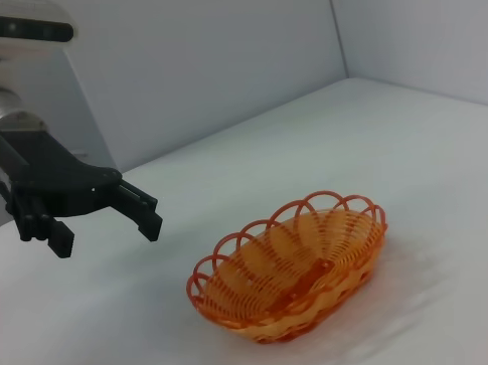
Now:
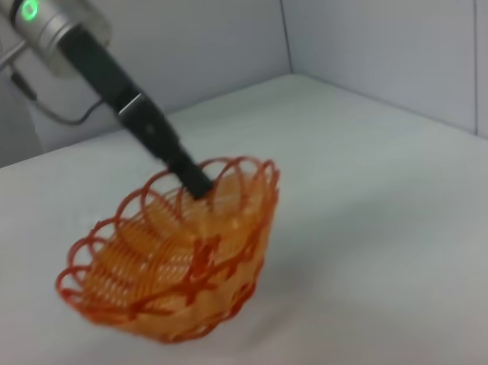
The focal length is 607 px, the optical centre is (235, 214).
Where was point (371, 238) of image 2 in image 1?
[446, 224]
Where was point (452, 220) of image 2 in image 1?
out of view
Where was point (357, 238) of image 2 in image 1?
[432, 225]
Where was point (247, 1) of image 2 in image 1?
[301, 12]
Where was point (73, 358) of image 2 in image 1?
[174, 350]
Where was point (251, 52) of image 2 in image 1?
[307, 61]
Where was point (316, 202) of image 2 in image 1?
[387, 195]
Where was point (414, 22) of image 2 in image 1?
[470, 15]
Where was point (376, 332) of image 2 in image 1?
[461, 309]
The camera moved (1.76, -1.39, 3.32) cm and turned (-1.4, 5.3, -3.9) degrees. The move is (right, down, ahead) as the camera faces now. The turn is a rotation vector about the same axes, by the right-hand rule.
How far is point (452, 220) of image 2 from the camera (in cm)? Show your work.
Same point in image 1: out of view, so can't triangulate
Estimated depth ~ 49.8 cm
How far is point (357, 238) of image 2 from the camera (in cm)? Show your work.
Same point in image 1: (432, 225)
Lens distortion: small
With the camera's turn undone = (432, 225) rotated by (1.4, -5.3, 3.9) degrees = (371, 221)
Parallax in y = 221 - 238 = -17 px
Pixels from centre = 221 - 214 = 7 px
Depth = (focal length * move down - pixels from centre * move ahead) / parallax = (607 * (-1.39) - 7 * 3.32) / (-17) = (-843.73 - 23.24) / (-17) = -866.97 / (-17) = 51.0 cm
